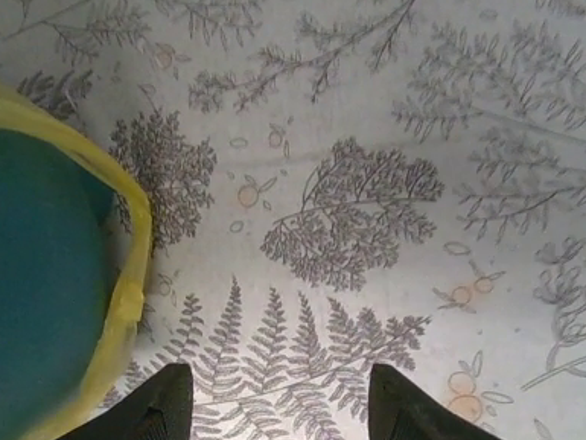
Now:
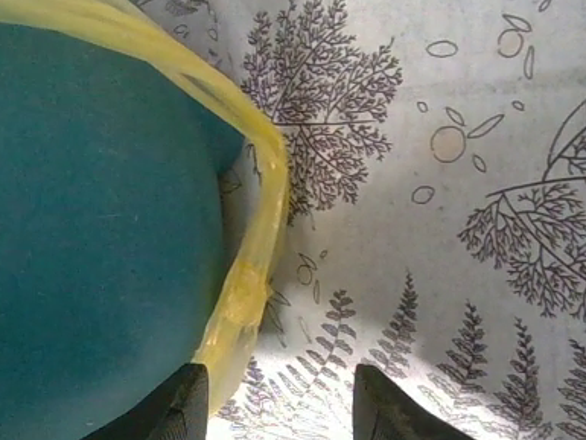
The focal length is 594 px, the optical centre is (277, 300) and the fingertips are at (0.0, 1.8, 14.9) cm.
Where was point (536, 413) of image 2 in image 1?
[317, 344]
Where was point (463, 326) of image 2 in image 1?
[269, 302]
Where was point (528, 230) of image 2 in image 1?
[298, 240]
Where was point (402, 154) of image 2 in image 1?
[221, 204]
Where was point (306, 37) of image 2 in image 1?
[153, 136]
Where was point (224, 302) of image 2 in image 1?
[115, 307]
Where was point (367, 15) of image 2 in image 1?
[192, 124]
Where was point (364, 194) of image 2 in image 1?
[200, 230]
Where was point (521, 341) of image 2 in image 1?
[302, 304]
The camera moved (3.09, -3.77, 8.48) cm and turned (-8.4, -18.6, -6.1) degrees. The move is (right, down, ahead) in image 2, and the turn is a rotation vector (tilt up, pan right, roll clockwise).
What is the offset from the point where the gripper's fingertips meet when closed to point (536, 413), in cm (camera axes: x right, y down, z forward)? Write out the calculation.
In image 1: (317, 344)
Lens distortion: small
Without the rotation = (317, 344) rotated by (8.4, 18.6, 6.1) degrees = (522, 271)
Parallax in y = 271 − 413 = -142 px
Pixels from centre = 271 − 300 = -29 px
Depth = (focal length × move down − pixels from centre × move ahead) ÷ parallax = (594 × (-3.77) − (-29) × 8.48) ÷ (-142) = (-2239.38 − (-245.92)) ÷ (-142) = -1993.46 ÷ (-142) = 14.0 cm
Right of the camera = (x − centre x) × depth ÷ focal length = (536 − 277) × 14.0 ÷ 594 = 6.1 cm
Down from the camera = (y − centre y) × depth ÷ focal length = (413 − 300) × 14.0 ÷ 594 = 2.7 cm
From the fingertips = (right, down, depth) − fingertips = (6.1, 2.7, 14.0) − (0.0, 1.8, 14.9) = (6.1, 0.9, -0.9) cm
Is that point where the fingertips would close? no
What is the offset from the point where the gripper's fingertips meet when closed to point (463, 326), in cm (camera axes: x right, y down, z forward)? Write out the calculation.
In image 1: (269, 302)
Lens distortion: small
Without the rotation = (269, 302) rotated by (8.4, 18.6, 6.1) degrees = (474, 221)
Parallax in y = 221 − 326 = -105 px
Pixels from centre = 221 − 300 = -79 px
Depth = (focal length × move down − pixels from centre × move ahead) ÷ parallax = (594 × (-3.77) − (-79) × 8.48) ÷ (-105) = (-2239.38 − (-669.92)) ÷ (-105) = -1569.46 ÷ (-105) = 14.9 cm
Right of the camera = (x − centre x) × depth ÷ focal length = (463 − 277) × 14.9 ÷ 594 = 4.7 cm
Down from the camera = (y − centre y) × depth ÷ focal length = (326 − 300) × 14.9 ÷ 594 = 0.7 cm
From the fingertips = (right, down, depth) − fingertips = (4.7, 0.7, 14.9) − (0.0, 1.8, 14.9) = (4.7, -1.1, 0.0) cm
Is that point where the fingertips would close? maybe
